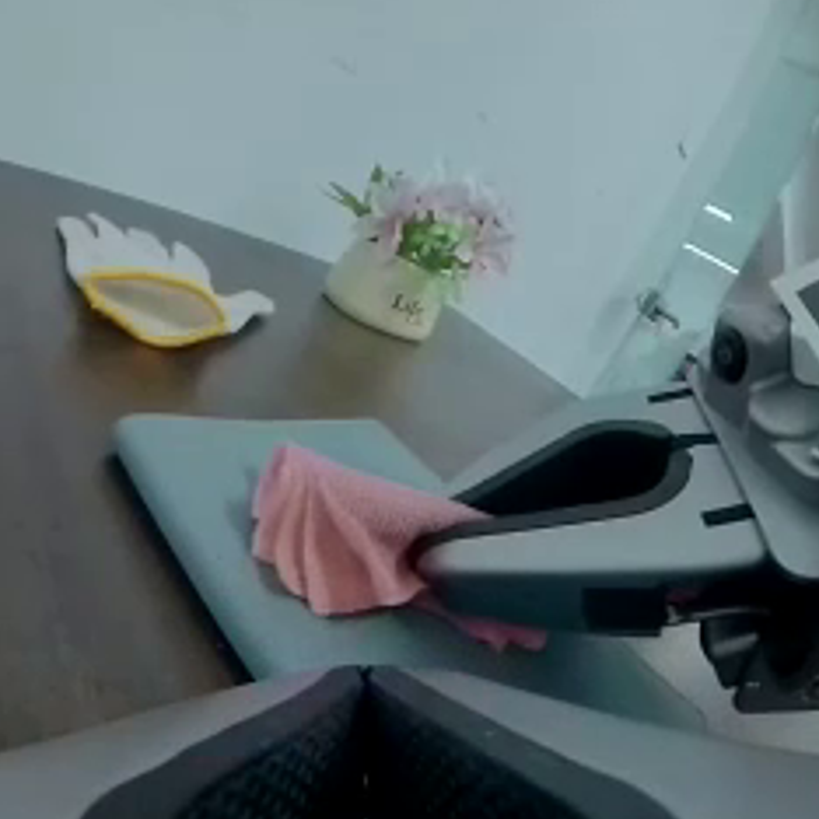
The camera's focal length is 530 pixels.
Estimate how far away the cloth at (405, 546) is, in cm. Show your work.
Real size ≈ 3.9 cm
Endpoints: (385, 607), (425, 491)
Size in pixels = √((425 - 385)² + (607 - 491)²) = 123 px
Depth = focal length × real size / size in pixels = 530 × 3.9 / 123 = 16.8 cm
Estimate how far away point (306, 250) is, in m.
0.747
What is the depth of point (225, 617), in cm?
14.4
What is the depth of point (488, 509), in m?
0.186
